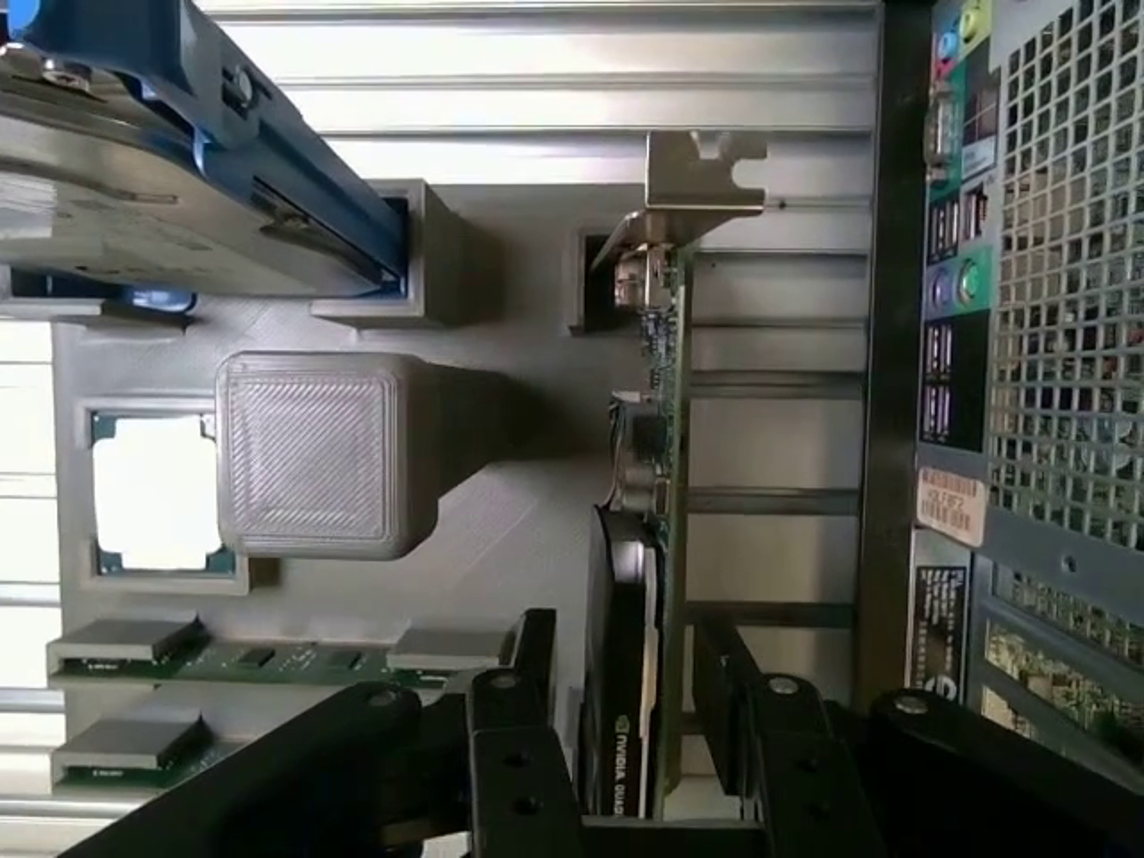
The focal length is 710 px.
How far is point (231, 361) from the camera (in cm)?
9.5
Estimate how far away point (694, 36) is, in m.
0.230
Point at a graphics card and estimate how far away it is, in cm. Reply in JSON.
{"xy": [665, 449], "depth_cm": 16.1}
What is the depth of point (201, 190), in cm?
11.9
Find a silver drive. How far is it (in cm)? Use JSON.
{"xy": [108, 163], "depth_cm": 10.8}
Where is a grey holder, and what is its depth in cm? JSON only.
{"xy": [519, 449], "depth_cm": 23.6}
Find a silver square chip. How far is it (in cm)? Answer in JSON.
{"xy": [151, 492], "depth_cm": 22.8}
